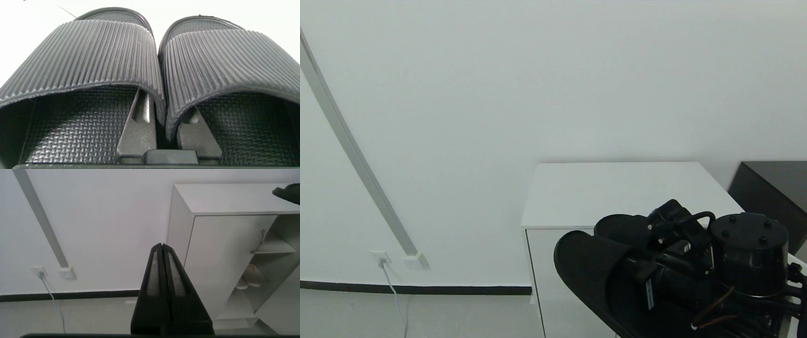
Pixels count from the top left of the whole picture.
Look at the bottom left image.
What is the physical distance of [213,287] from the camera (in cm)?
62.5

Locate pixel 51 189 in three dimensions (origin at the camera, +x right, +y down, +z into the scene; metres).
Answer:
(-0.387, -0.258, 0.596)

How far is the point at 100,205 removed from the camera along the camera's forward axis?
25.56 inches

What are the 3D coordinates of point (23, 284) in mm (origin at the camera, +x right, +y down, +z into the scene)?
(-775, 181, 937)

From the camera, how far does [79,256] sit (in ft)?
2.679

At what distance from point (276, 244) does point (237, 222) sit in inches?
15.15

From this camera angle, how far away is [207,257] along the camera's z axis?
499 mm

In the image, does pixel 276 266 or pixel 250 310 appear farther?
pixel 250 310

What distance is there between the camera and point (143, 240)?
2.551 feet

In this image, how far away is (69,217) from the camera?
2.210 feet

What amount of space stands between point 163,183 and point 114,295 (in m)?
0.758

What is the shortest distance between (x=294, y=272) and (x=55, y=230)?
1048 millimetres

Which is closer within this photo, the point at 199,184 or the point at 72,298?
the point at 199,184

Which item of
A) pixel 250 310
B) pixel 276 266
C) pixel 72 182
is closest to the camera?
pixel 72 182

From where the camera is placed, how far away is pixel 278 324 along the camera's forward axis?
0.763 m

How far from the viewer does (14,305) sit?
1.003 meters

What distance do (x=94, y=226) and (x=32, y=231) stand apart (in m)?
0.295
